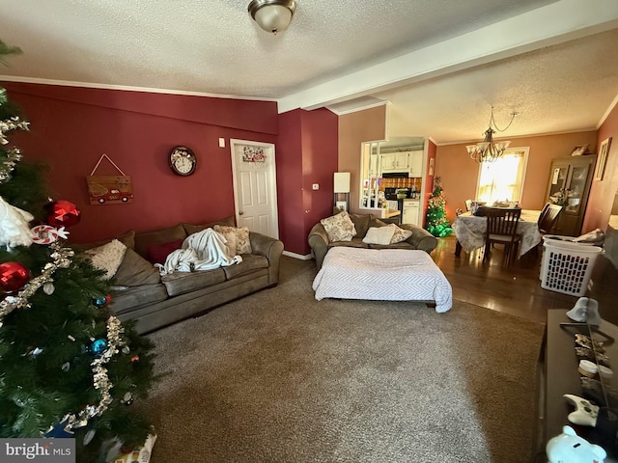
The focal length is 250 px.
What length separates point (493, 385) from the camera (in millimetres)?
1674

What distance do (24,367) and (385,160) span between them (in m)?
7.18

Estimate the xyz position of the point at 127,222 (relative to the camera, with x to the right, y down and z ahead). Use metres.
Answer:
(-2.18, -0.11, 2.97)

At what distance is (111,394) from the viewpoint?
1008 mm

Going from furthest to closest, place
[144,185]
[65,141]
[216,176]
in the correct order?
[216,176] > [144,185] > [65,141]

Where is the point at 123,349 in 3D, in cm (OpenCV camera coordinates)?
(-84, 54, 112)

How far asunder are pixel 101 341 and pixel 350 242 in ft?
10.4

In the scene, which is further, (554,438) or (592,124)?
(592,124)

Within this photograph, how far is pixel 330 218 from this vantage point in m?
4.03

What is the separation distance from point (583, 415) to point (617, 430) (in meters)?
0.12

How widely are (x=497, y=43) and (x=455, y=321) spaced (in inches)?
97.5

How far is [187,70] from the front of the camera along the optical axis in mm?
2594

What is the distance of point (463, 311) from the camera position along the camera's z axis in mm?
2617

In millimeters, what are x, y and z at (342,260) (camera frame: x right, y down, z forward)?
(397, 351, 2936)

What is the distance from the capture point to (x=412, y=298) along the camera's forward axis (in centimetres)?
265

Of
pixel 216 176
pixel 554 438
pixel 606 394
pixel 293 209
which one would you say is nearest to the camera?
pixel 554 438

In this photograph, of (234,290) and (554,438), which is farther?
(234,290)

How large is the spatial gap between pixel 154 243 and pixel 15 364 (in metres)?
2.28

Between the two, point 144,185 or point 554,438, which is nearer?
point 554,438

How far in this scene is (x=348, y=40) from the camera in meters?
2.22

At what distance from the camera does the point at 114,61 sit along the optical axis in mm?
2236

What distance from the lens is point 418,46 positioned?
7.77 ft

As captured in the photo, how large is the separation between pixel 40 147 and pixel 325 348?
3328 millimetres
